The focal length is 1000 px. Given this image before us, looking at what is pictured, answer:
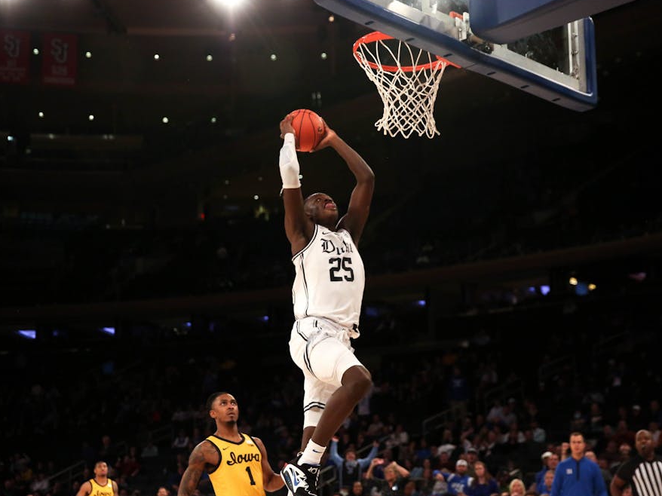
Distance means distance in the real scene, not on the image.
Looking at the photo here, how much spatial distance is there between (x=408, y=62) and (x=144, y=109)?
23.6m

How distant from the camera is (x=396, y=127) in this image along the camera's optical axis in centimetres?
768

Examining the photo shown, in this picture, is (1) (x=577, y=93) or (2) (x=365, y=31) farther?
(2) (x=365, y=31)

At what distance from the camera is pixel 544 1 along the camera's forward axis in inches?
236

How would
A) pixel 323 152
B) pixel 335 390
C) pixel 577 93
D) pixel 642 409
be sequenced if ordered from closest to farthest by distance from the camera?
pixel 335 390, pixel 577 93, pixel 642 409, pixel 323 152

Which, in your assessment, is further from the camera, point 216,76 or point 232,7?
point 216,76

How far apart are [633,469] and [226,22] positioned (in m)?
18.1

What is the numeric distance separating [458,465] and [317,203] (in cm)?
886

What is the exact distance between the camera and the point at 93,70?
2835 cm

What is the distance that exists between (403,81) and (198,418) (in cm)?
1647

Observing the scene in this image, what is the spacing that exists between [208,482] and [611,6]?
14702 mm

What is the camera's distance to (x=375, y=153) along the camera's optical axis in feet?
93.2

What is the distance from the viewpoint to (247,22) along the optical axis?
2506cm

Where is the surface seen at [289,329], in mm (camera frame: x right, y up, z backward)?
(-1079, -2110, -25860)

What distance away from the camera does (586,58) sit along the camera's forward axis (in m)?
7.43

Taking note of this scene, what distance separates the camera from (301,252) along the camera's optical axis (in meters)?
5.97

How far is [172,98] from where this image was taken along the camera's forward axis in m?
29.9

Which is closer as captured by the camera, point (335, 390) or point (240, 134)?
point (335, 390)

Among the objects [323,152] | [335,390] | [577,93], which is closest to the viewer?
[335,390]

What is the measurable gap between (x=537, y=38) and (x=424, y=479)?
9.53m

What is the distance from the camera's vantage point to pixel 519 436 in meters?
17.0

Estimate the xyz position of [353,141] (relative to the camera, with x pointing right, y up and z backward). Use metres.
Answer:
(0.65, 2.99, -28.16)

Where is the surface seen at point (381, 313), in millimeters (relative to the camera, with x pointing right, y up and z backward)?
(1365, -1768, -26865)
